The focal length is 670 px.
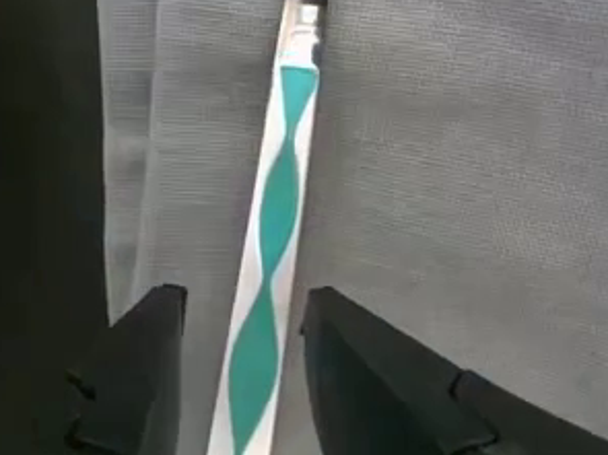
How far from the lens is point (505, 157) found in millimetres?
109

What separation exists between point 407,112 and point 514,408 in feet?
0.172

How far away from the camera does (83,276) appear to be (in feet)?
0.440

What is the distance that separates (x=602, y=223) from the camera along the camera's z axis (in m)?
0.110

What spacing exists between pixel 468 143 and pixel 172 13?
0.172 feet

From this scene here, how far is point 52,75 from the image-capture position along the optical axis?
121 mm

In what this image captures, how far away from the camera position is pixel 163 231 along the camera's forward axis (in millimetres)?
122

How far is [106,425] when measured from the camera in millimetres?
62

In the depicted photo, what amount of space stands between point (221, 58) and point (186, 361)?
5.6 cm

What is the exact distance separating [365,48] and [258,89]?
18 millimetres

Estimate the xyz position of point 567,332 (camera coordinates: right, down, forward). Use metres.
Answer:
(0.041, 0.017, 0.115)

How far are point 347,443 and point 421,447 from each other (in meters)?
0.021

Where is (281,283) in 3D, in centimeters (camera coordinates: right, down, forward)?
(-0.4, 1.0, 11.7)

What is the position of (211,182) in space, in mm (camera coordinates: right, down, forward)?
(-17, -8, 117)

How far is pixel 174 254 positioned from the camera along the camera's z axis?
12.2cm

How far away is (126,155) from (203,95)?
0.064 ft

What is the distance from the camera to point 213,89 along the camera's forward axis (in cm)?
11.3

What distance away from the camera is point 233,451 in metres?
0.129
